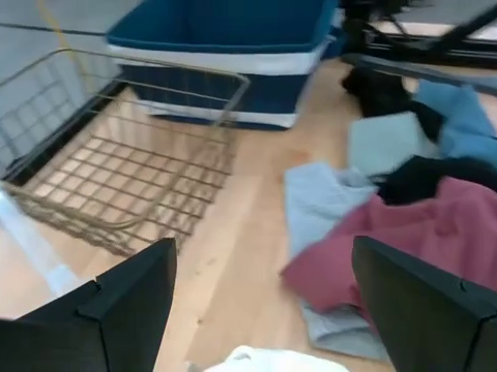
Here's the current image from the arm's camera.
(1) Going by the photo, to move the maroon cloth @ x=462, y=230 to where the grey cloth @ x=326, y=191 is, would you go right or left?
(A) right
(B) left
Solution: B
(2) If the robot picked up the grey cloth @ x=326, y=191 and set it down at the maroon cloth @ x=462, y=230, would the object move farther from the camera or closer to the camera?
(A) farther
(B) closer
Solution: B
